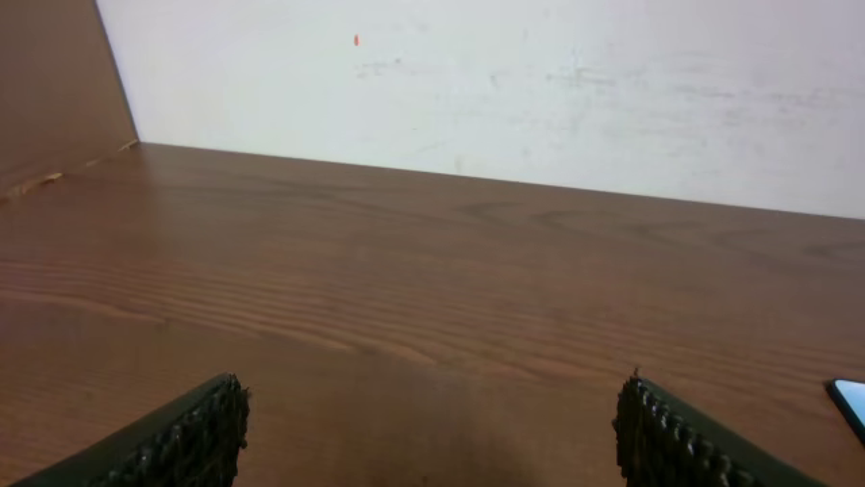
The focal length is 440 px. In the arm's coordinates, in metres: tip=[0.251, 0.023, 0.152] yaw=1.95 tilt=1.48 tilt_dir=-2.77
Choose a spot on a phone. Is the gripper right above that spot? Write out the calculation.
Phone: pixel (842, 394)
Spot straight below the gripper: below the picture
Gap right in the picture ≈ 0.296 m
Gap up in the picture ≈ 0.144 m
Picture right, in the arm's axes = (cos(yaw), sin(yaw)) = (cos(1.95), sin(1.95)) = (-0.370, 0.929)
Picture up, in the arm's axes = (-sin(yaw), cos(yaw)) = (-0.929, -0.370)
Move = gap right × picture right + gap up × picture up = 0.296 × (-0.370, 0.929) + 0.144 × (-0.929, -0.370) = (-0.243, 0.222) m
Target = tip + move = (0.251, 0.023) + (-0.243, 0.222) = (0.008, 0.245) m
Length of the move = √((-0.243)² + 0.222²) = 0.329 m
Lined up (within 0.02 m)? 0.329 ≥ 0.02, so no
